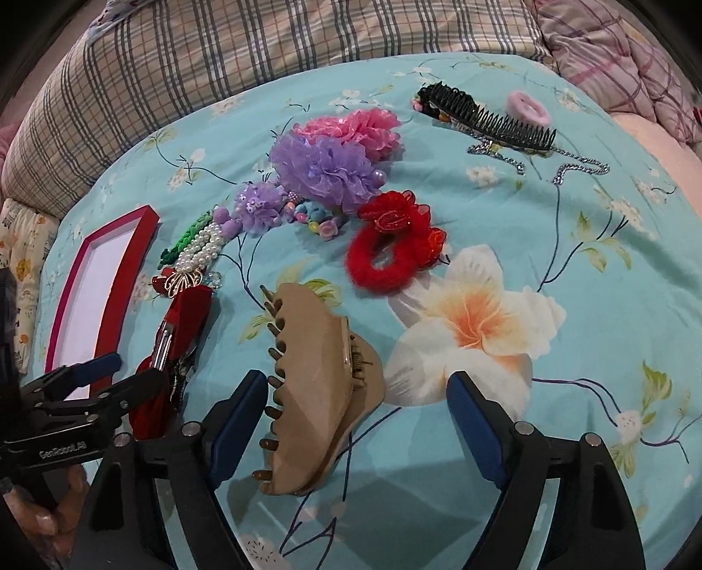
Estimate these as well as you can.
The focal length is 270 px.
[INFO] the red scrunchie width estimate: 5.9 cm
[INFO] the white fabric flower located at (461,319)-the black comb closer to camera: the white fabric flower
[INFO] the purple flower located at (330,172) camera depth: 12.8 cm
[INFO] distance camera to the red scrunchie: 13.9 cm
